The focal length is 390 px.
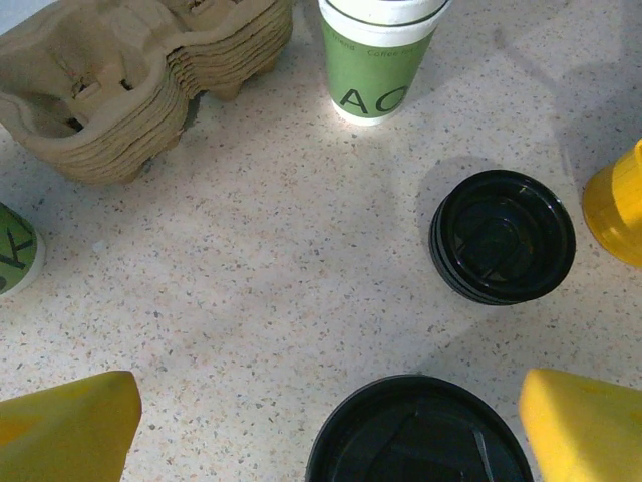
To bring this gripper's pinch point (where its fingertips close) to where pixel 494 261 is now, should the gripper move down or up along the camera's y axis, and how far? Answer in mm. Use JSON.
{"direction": "up", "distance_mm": 23}

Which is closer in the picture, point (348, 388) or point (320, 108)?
point (348, 388)

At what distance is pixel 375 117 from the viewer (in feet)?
1.038

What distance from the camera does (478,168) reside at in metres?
0.317

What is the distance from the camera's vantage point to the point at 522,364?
0.269 m

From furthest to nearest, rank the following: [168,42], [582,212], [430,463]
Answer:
[582,212] → [168,42] → [430,463]

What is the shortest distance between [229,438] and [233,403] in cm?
2.2

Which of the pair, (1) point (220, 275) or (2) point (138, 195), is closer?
(1) point (220, 275)

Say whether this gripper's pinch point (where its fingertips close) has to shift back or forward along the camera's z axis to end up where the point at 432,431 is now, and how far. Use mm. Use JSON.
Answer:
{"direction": "forward", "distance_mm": 51}

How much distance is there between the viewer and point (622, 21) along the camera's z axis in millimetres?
367

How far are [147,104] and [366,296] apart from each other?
192 mm

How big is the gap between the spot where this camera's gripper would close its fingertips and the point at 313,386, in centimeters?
18.2

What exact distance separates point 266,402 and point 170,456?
69mm

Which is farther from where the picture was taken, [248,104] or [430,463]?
[248,104]

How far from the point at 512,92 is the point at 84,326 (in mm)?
391

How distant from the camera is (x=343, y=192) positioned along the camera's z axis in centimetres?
31.1

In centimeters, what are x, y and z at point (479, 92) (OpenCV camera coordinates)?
(13.8, -13.3, 34.1)

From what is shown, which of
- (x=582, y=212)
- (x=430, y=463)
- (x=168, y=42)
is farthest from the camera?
(x=582, y=212)

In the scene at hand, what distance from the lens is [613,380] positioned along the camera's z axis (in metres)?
0.266

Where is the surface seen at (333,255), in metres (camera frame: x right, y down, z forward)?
(0.008, 0.008, 0.294)

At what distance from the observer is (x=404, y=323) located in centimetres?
27.8

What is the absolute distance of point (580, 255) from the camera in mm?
294

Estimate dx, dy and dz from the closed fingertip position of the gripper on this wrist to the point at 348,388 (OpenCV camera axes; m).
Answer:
(0.016, 0.062, 0.172)

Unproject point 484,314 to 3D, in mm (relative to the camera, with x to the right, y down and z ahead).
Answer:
(116, 50, 280)

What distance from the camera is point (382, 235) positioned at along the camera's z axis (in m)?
0.299

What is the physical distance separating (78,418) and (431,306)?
243 millimetres

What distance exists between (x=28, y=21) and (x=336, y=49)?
203 millimetres
